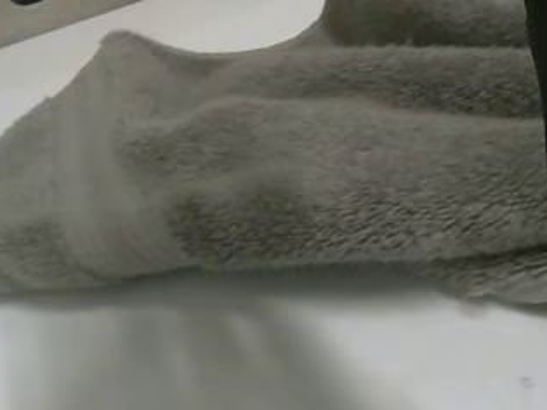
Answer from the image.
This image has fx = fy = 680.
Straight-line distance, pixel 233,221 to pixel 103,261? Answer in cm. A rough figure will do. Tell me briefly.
It's about 6 cm.
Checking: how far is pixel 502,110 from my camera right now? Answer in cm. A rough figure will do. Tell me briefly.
Roughly 28 cm.
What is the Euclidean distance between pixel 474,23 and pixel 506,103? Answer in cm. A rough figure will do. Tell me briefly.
That's roughly 7 cm.
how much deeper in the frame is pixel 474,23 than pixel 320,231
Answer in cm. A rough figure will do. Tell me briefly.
It's 10 cm deeper.
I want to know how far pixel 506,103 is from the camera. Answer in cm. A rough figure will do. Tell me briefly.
It's roughly 28 cm from the lens.
